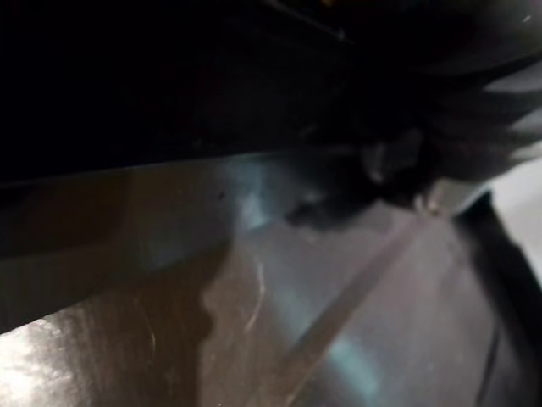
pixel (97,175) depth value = 0.091 m
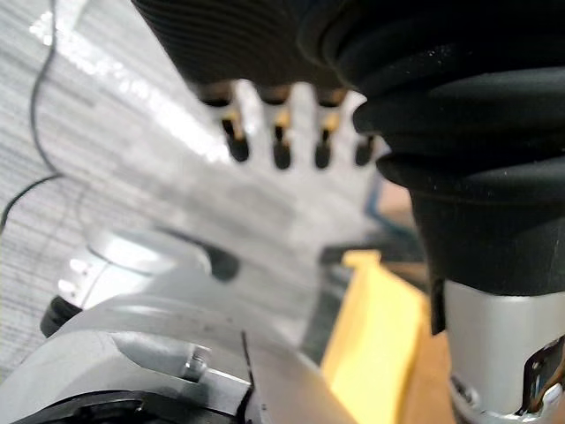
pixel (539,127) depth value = 0.042 m
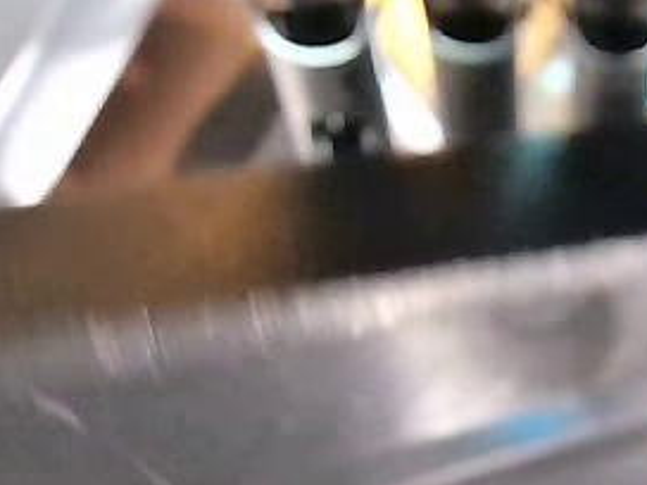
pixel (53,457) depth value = 0.103 m
